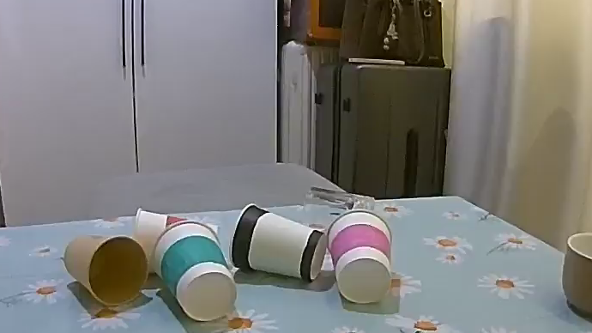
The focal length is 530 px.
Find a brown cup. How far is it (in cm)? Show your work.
Location: (105, 269)
Endpoints: (104, 306), (106, 237)
Size in the image = sqrt((106 - 104)**2 + (306 - 237)**2) = 69 px
Actual size ~ 6.9 cm
Depth = focal length * actual size / size in the image = 530 * 6.9 / 69 = 53.0 cm
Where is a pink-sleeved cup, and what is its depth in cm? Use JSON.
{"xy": [359, 256], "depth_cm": 51.4}
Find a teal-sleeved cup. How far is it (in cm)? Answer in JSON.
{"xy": [196, 269], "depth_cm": 47.6}
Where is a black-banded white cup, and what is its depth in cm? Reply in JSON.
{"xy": [277, 243], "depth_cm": 55.3}
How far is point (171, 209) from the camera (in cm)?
93.3
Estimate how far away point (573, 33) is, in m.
1.075
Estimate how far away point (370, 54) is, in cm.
142.5
